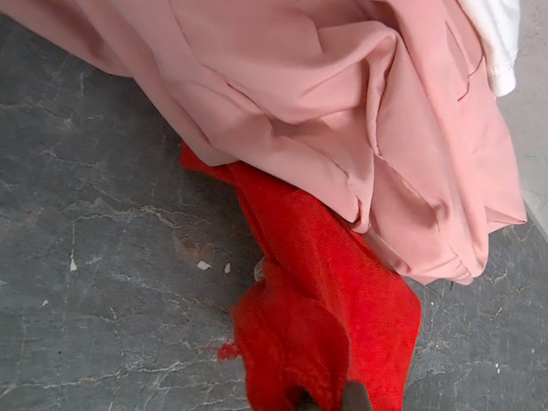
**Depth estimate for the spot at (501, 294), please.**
400 mm

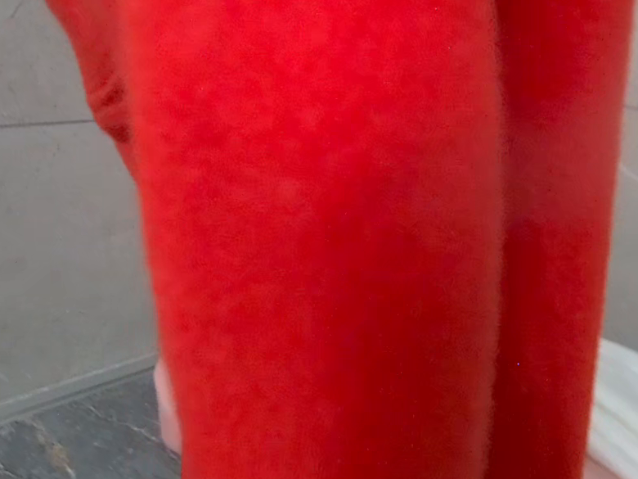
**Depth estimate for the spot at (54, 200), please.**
440 mm

